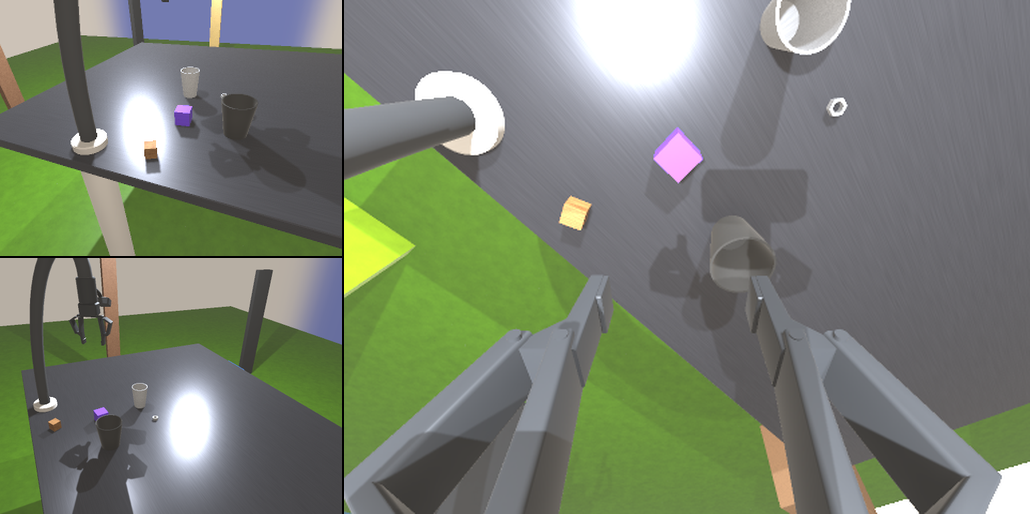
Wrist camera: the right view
* **the nut at 840,110 depth value (inches):** 15.1
* **camera depth of the block at 574,213 (inches):** 16.3
* **the cup at 738,255 depth from viewpoint (inches):** 18.6
* **farther target (the cube at 677,156, the spot at pixel 399,160):** spot at pixel 399,160
